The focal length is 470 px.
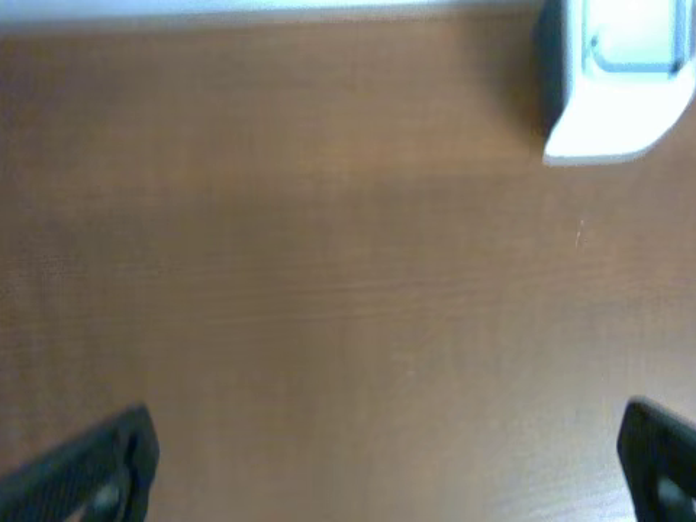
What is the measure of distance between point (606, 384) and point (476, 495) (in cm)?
12.3

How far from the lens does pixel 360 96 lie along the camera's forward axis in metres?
0.36

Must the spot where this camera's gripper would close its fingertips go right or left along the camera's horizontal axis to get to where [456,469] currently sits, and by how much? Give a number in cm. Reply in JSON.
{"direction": "right", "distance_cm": 6.6}

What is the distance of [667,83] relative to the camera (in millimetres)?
293

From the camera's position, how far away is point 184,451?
1.038ft

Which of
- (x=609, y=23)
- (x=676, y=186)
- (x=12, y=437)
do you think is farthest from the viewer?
(x=676, y=186)

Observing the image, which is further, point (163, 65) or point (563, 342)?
point (163, 65)

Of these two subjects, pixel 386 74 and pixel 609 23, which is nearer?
pixel 609 23

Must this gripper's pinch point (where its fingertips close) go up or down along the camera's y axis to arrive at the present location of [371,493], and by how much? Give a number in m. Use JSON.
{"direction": "down", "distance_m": 0.121}

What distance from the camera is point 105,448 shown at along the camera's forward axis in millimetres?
86

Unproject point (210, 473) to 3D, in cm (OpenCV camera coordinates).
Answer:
(-8.8, 13.8, 31.4)

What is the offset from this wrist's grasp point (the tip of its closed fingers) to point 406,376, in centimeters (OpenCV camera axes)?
(3.3, 4.6, 23.1)

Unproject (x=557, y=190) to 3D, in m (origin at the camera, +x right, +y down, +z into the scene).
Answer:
(0.163, -0.055, 0.352)

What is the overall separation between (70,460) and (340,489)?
26.5 centimetres

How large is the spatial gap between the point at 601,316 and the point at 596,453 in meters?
0.10

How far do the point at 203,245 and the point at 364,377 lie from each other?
5.74 inches

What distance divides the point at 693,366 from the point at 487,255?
17.7 centimetres

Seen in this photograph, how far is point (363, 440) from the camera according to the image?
0.32 m

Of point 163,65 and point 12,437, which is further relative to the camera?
point 163,65

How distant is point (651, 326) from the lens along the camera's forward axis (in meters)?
0.33

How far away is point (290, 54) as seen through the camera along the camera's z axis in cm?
36.9

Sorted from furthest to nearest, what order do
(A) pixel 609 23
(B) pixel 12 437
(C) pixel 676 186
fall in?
(C) pixel 676 186 → (B) pixel 12 437 → (A) pixel 609 23

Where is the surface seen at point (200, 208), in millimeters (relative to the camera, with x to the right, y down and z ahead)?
(-104, -38, 346)

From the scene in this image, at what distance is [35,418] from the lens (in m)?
0.32

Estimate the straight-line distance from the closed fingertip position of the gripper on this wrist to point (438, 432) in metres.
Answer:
0.25

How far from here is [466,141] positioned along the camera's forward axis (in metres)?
0.36

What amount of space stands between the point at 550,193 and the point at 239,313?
247mm
